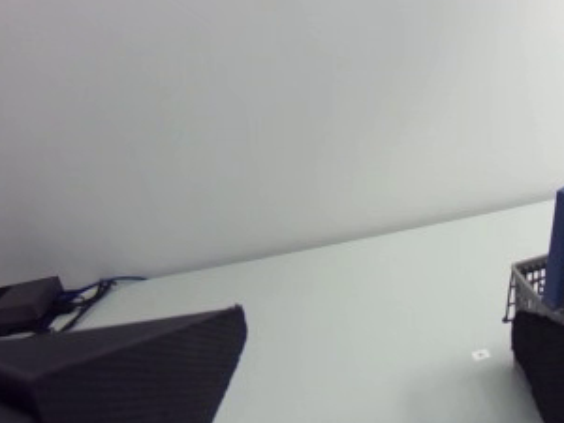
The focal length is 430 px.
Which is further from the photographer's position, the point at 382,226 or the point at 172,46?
the point at 382,226

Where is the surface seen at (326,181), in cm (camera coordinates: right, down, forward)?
(7.7, -5.3, 74.1)

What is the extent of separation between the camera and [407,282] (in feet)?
1.884

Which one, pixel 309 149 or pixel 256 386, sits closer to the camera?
pixel 256 386

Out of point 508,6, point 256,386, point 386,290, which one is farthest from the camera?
point 508,6

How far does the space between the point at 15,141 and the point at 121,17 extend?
1.058 feet

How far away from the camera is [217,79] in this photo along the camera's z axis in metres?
0.691

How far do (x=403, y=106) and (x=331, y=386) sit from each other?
0.484 meters

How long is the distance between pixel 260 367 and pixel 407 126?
0.469 m

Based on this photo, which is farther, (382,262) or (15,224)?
(15,224)

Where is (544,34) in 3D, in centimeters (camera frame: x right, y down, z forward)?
(47.2, -33.9, 63.6)

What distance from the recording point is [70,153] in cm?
73.6

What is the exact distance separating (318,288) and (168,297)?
0.263 meters

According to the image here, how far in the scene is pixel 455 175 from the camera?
0.730 meters

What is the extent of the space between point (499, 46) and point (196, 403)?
2.537 feet

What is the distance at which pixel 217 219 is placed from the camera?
770 mm

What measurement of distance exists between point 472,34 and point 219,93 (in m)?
0.451

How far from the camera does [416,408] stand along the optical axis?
1.164 feet

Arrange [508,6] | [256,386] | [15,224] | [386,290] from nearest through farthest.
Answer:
1. [256,386]
2. [386,290]
3. [508,6]
4. [15,224]

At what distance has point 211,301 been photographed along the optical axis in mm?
657

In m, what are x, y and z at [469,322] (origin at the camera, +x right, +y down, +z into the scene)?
(0.215, 0.133, 0.454)

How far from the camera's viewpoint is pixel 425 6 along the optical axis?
0.636m

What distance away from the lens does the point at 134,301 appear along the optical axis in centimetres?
71.7
